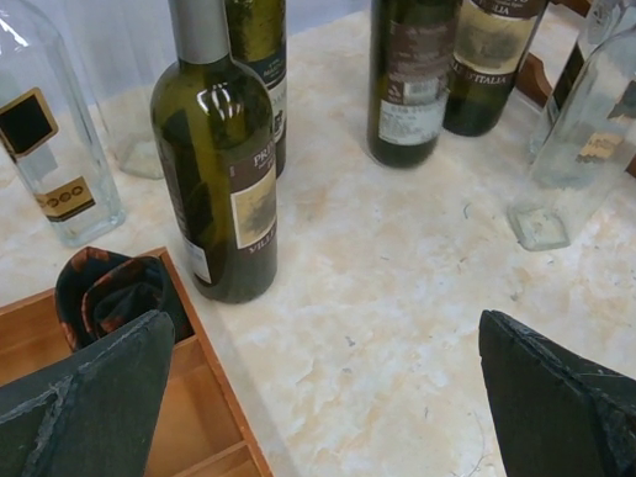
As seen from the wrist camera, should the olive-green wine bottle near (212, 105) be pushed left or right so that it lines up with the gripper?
right
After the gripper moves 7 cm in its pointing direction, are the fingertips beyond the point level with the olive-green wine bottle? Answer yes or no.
no
